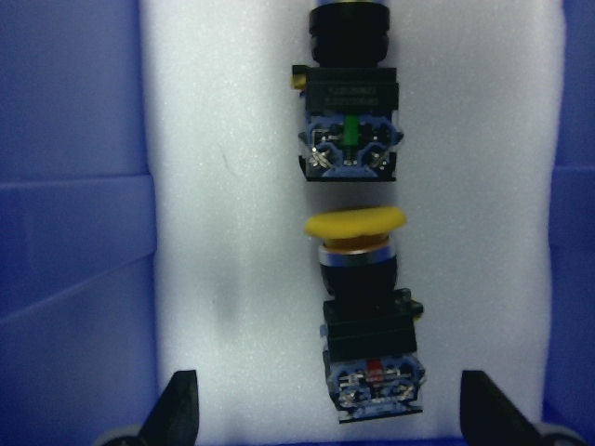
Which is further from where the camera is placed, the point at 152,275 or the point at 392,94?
the point at 152,275

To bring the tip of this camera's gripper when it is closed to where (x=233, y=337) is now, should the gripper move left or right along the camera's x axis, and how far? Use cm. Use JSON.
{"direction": "left", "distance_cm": 4.2}

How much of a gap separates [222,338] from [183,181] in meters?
0.071

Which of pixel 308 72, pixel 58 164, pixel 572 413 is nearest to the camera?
pixel 58 164

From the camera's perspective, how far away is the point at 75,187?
12.6 centimetres

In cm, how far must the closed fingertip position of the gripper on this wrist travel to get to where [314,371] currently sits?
3.3

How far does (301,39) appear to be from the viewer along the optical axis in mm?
177

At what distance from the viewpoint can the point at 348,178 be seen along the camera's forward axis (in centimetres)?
15.3

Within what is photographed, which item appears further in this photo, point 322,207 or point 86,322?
point 322,207

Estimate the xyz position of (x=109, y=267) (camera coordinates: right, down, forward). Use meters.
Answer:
(-0.065, 0.014, 0.147)

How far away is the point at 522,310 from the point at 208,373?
0.463 feet

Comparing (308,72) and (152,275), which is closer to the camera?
(308,72)

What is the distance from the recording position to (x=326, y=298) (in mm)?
189

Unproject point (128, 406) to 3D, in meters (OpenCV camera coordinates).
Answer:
(-0.065, 0.069, 0.163)

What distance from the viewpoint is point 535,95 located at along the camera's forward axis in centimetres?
17.8

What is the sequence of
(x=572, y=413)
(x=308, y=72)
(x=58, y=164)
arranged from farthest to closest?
(x=572, y=413)
(x=308, y=72)
(x=58, y=164)

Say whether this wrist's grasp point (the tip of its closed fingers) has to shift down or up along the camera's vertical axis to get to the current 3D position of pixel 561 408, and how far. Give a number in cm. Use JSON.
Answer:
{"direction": "down", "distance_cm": 2.0}

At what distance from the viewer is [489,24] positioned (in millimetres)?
175

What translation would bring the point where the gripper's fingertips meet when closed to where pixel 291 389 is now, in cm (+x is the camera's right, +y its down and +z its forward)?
(-1.6, 1.6, 3.2)

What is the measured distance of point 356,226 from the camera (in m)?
0.156

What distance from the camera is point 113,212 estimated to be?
149 millimetres

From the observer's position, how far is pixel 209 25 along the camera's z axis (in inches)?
6.93

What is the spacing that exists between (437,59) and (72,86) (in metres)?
0.137

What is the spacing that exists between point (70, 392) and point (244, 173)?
0.331ft

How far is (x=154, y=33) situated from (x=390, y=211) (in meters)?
0.120

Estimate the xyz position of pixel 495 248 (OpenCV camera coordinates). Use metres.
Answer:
(0.085, 0.010, 0.186)

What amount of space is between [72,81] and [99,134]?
0.020 m
